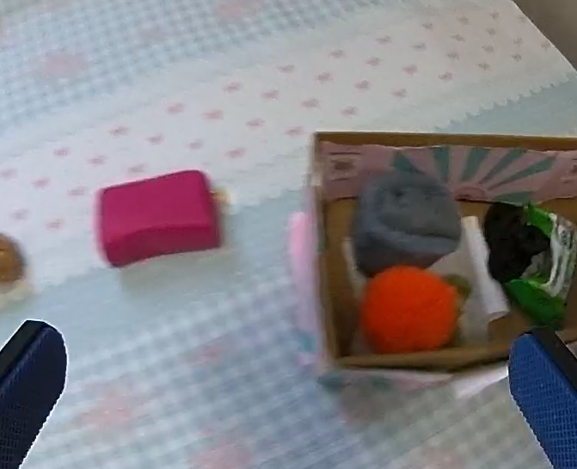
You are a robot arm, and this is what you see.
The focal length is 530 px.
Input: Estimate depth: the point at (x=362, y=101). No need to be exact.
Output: 53 cm
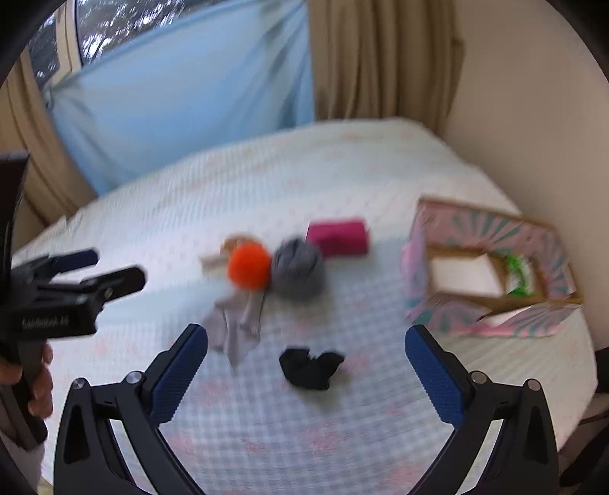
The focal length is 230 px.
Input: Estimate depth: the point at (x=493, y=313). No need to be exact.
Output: 20 cm
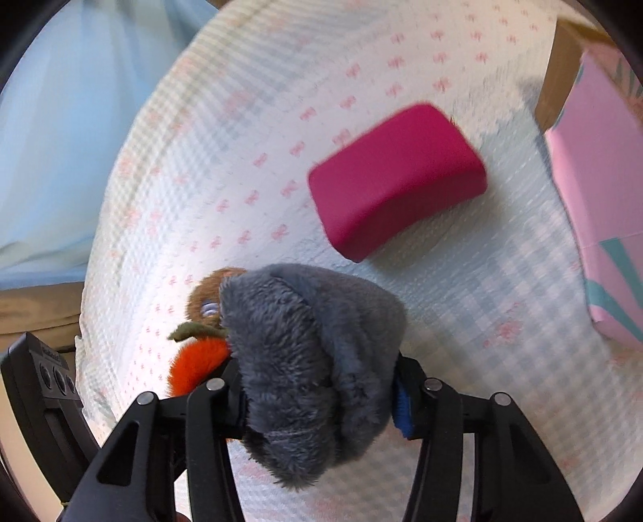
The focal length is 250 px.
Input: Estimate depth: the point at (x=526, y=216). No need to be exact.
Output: 12 cm
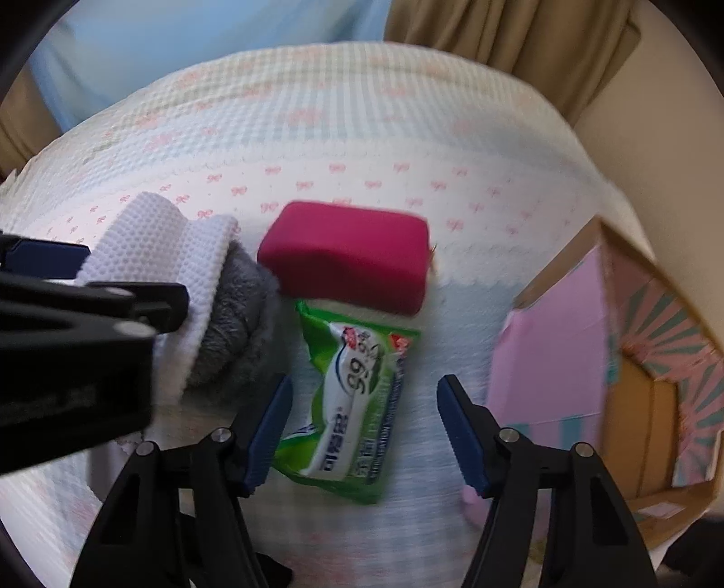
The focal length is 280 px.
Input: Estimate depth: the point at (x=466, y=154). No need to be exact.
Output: 25 cm
